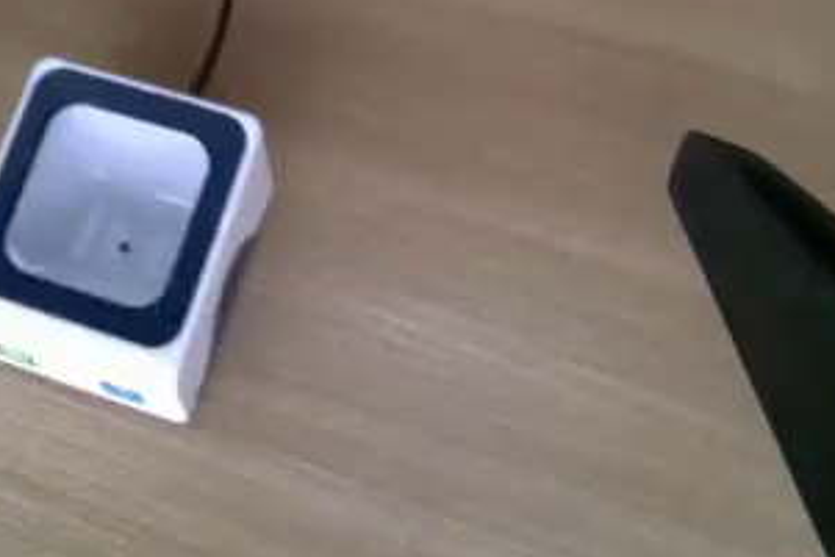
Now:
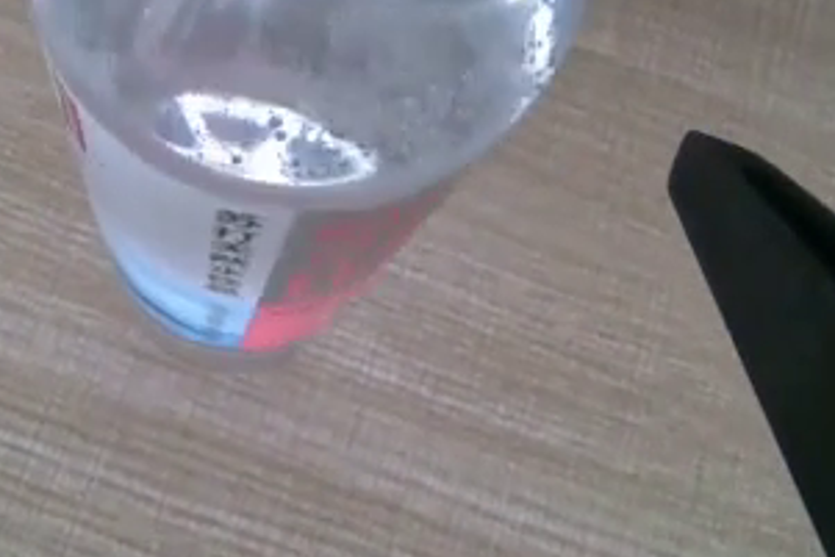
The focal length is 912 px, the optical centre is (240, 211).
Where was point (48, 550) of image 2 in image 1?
out of view
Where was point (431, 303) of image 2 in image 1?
out of view
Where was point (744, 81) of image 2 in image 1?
out of view
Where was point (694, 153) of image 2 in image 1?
on the gripper
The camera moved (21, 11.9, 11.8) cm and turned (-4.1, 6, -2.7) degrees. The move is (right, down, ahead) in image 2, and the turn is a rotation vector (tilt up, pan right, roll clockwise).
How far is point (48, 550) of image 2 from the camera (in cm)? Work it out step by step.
Match in image 1: out of view, so can't triangulate
Estimated depth: about 22.1 cm
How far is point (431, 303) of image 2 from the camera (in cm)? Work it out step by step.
Match in image 1: out of view, so can't triangulate
Estimated depth: about 24.7 cm
